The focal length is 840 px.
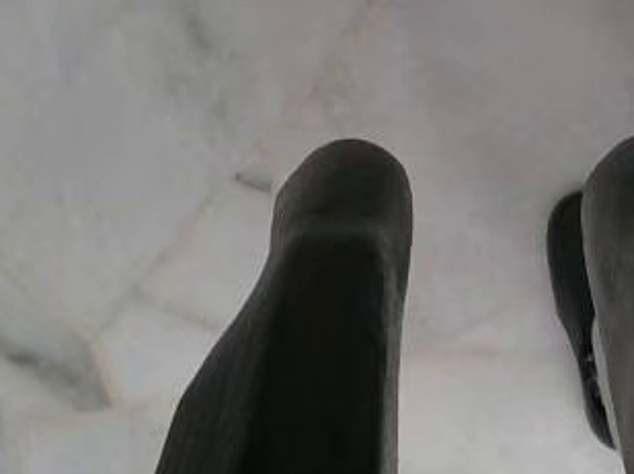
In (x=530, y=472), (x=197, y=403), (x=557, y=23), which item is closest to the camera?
(x=197, y=403)

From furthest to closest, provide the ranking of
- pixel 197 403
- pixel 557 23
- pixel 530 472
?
pixel 530 472 → pixel 557 23 → pixel 197 403

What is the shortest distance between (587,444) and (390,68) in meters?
0.315

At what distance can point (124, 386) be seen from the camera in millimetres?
705

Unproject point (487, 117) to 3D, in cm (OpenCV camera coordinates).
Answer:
(12.5, -8.7, 59.9)

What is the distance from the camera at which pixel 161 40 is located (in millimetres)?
656

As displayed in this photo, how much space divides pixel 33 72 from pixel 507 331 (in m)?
0.421

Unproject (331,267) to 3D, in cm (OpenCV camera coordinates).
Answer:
(0.1, 0.3, 7.3)

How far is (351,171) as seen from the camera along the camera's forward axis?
9.2 centimetres

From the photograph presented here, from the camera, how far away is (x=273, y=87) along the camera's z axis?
2.094 ft

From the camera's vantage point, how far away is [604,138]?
579mm

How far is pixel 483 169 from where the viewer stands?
0.605 meters

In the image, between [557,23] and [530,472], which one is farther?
[530,472]

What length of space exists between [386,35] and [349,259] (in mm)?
559

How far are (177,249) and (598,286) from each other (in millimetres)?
598

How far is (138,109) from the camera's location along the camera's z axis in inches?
26.34

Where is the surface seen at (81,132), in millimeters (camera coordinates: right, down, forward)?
(-183, -84, 684)

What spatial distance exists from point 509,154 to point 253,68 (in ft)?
0.673

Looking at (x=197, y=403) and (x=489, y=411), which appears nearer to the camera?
(x=197, y=403)

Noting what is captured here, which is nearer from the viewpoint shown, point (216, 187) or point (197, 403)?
point (197, 403)

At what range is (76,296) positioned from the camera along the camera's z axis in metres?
0.704

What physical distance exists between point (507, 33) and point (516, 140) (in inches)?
3.09

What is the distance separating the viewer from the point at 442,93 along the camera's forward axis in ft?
1.986
